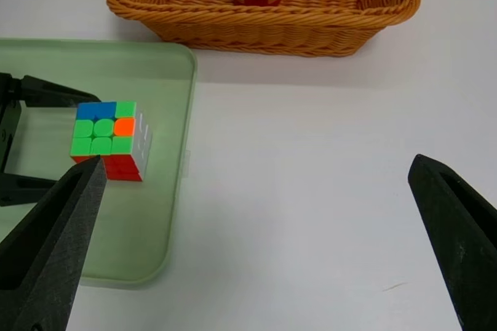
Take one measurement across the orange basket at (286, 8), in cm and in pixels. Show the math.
Real span: about 28.2 cm
Opposite edges: (110, 8), (417, 8)
Span in the image = 417 - 110 = 307 px
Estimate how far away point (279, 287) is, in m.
0.349
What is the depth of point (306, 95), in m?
0.429
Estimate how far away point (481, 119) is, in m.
0.405
